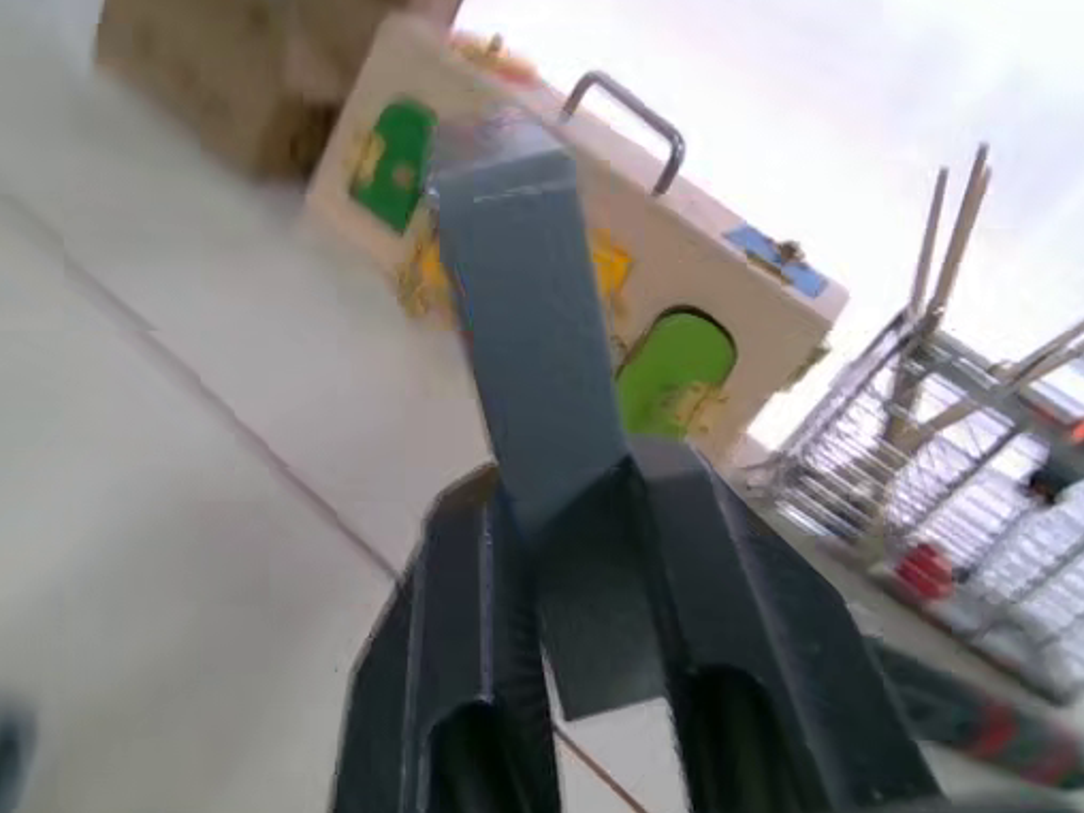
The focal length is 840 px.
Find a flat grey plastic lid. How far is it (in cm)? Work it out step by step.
Pixel: (530, 327)
Opposite edges: (486, 424), (616, 399)
Size in pixels = sqrt((616 - 486)^2 + (424 - 399)^2) = 132 px
Real size ≈ 1.4 cm
Depth = focal length * real size / size in pixels = 840 * 1.4 / 132 = 8.9 cm
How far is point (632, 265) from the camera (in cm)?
42.7
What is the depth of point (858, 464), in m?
0.447
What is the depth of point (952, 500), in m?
0.431
